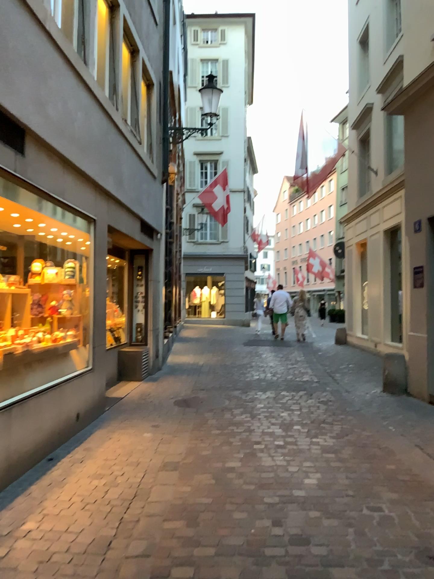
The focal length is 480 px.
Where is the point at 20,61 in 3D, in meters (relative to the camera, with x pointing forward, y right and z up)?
(3.42, -1.38, 1.57)

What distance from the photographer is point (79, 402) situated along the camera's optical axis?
16.3 ft

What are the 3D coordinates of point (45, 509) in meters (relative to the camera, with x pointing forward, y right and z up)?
(3.02, -1.07, -1.41)

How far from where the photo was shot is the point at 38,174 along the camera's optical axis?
3.79 m

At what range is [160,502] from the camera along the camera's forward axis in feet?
10.4

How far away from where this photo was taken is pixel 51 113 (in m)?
3.97

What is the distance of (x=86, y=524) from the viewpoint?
9.37 feet

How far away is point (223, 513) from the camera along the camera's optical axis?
3.00 m

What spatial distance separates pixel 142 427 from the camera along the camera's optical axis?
4926 mm

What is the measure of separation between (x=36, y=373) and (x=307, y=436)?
2.54 m

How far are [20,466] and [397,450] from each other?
3.14 m

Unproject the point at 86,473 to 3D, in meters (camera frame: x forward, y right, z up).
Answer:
(3.64, -0.98, -1.42)

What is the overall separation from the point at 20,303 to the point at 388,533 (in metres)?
3.47

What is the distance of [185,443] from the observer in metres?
4.42

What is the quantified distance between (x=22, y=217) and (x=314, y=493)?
3.33 metres

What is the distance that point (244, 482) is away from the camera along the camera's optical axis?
3.50m
